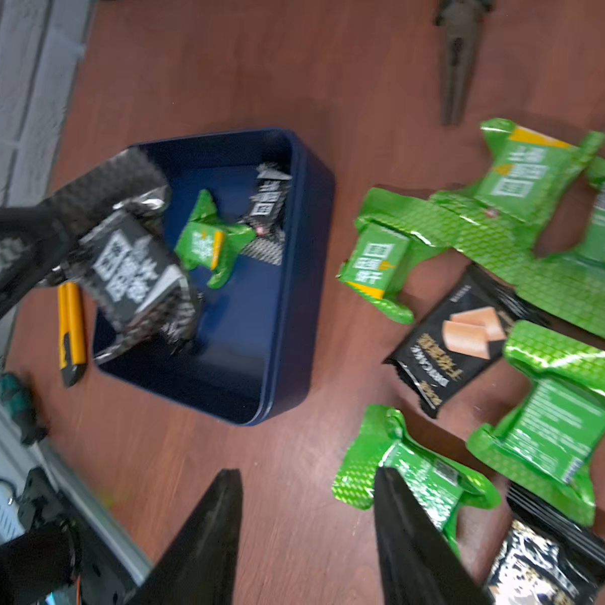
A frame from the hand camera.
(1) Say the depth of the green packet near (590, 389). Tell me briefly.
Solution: Approximately 0.174 m.
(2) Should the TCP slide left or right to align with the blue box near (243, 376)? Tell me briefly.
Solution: My answer: left.
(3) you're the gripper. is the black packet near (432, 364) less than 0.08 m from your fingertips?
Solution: no
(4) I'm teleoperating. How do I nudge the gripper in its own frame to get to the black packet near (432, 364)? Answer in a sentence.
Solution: Move the gripper 0.069 m to the right, 0.035 m down and 0.104 m forward.
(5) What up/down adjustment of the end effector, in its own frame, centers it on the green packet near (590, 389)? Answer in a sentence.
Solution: It's 0.028 m down.
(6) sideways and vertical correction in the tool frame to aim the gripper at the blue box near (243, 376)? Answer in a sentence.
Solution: The in-plane displacement from the gripper axis to the blue box near (243, 376) amounts to 0.060 m to the left and 0.091 m down.
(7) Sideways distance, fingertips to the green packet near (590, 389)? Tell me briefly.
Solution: Roughly 0.141 m to the right.
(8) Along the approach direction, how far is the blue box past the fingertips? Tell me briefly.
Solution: Estimated 0.162 m.
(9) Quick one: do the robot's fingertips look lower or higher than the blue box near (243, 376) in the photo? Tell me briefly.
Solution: The robot's fingertips are lower in the photo.
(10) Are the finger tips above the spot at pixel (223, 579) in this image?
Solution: Yes.
